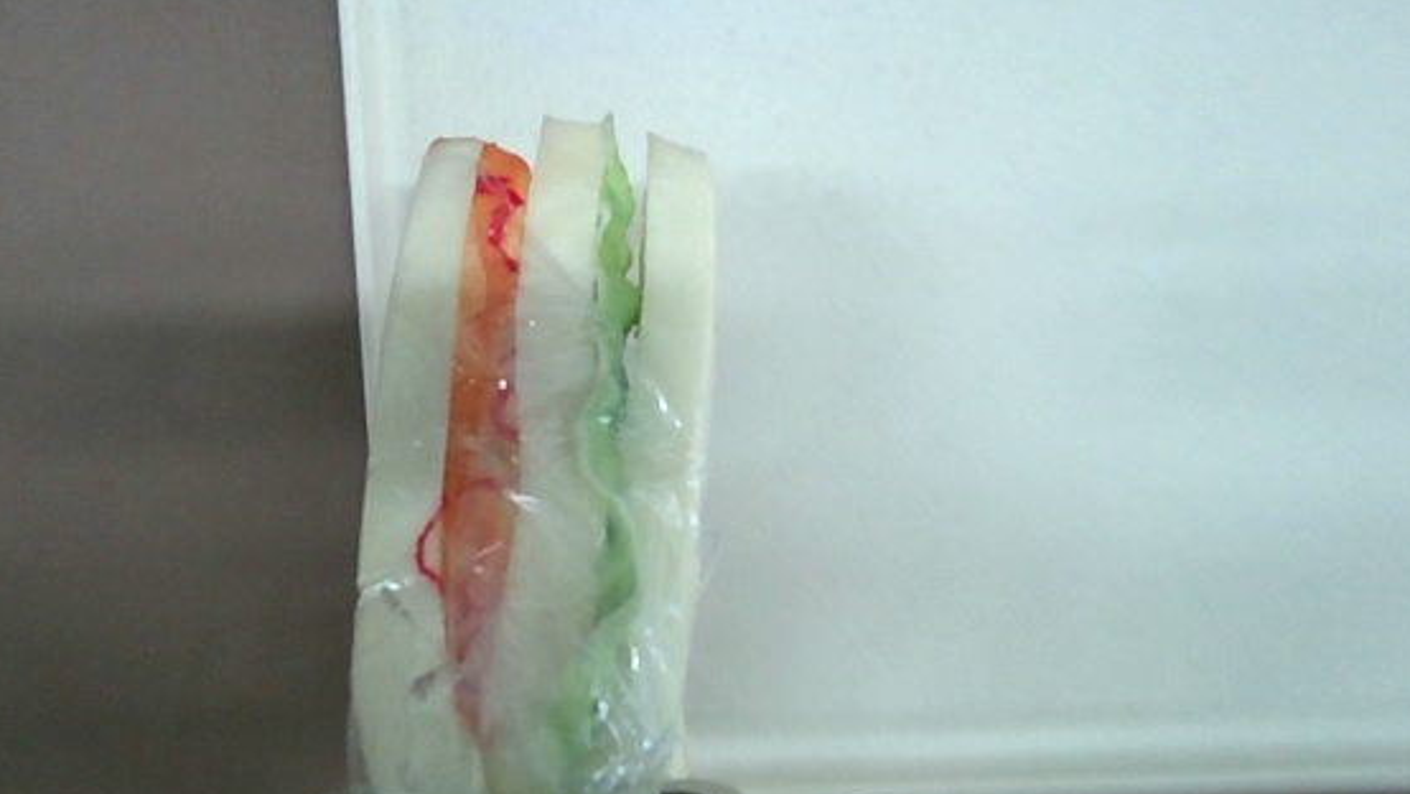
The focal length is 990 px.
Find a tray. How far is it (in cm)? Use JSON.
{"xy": [1052, 248], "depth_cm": 23.9}
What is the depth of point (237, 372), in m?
0.24
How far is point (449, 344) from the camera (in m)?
0.12
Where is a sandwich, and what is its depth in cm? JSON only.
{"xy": [530, 553], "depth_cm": 11.1}
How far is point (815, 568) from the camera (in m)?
0.25
